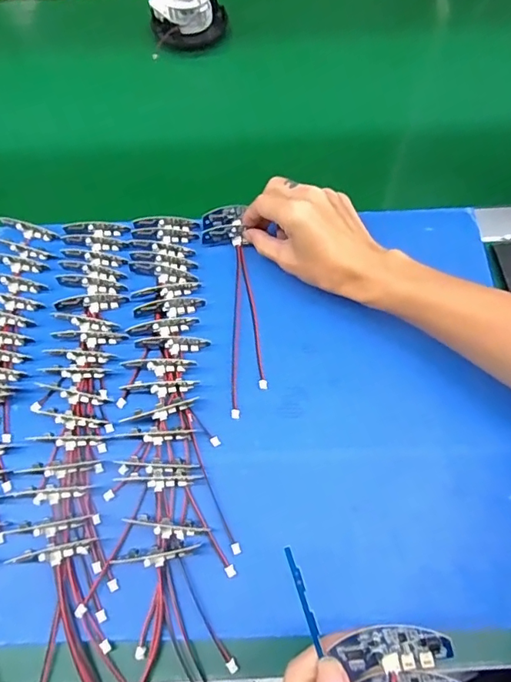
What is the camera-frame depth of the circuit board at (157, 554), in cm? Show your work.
Opposite edges: (113, 561), (195, 552)
True span across the line of sight ≈ 5.8 cm
Span in the image = √((195 - 113)² + (561 - 552)²) = 82 px
Focal length ≈ 480 px
Depth = focal length × true span / span in the image = 480 × 5.8 / 82 = 34.0 cm
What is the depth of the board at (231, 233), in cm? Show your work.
Opposite edges: (213, 209), (240, 416)
True span across the line of sight ≈ 18.8 cm
Span in the image = √((240 - 213)² + (416 - 209)²) = 209 px
Depth = focal length × true span / span in the image = 480 × 18.8 / 209 = 43.2 cm
